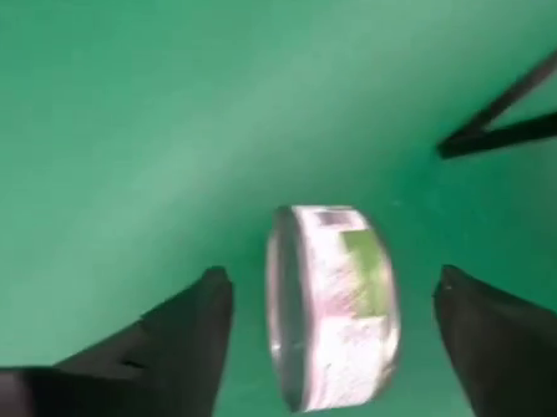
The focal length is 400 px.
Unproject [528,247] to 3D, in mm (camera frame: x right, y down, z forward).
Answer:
(156, 24, 243)

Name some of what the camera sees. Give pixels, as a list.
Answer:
- short round metal tin (332, 305)

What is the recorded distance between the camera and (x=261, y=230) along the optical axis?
0.708 ft

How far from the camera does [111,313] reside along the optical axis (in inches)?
7.98

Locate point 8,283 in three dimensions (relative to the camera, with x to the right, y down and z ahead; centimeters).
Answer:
(-12.8, 3.6, 19.5)

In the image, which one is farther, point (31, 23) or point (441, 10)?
point (441, 10)

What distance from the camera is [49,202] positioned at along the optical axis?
0.199 meters

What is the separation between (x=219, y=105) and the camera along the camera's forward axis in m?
0.213

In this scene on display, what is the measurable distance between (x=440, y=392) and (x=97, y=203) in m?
0.218

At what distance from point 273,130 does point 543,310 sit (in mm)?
166

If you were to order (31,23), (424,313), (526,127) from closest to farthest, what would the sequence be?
(526,127) → (31,23) → (424,313)

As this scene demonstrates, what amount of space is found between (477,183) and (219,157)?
0.504ft

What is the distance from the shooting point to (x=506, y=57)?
0.797ft

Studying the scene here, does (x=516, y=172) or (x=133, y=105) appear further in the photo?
(x=516, y=172)

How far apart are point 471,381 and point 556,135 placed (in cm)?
12.0

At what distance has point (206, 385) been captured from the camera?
8.3 cm

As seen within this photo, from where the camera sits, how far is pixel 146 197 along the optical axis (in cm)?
20.6

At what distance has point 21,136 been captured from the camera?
0.197m
